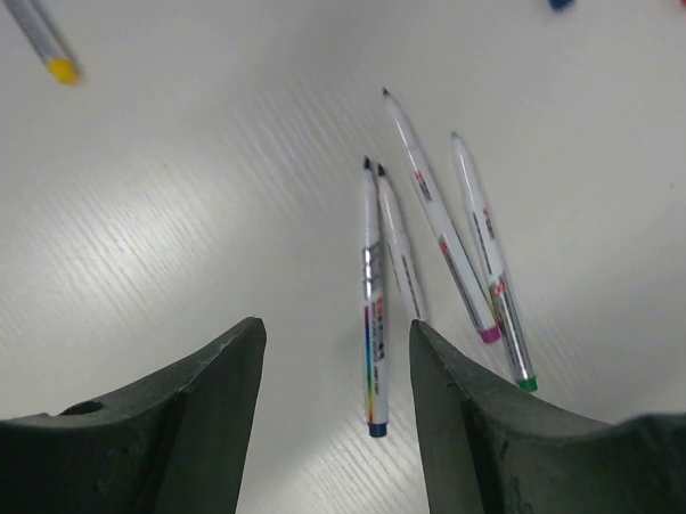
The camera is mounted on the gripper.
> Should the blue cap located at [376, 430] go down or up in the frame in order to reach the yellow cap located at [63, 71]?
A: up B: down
A
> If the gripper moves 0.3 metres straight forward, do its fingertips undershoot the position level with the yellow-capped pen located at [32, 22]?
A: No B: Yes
A
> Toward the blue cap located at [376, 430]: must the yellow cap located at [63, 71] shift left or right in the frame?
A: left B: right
B
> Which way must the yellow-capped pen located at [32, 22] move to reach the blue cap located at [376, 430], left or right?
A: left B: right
B
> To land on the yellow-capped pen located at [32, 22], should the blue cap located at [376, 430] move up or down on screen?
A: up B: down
A
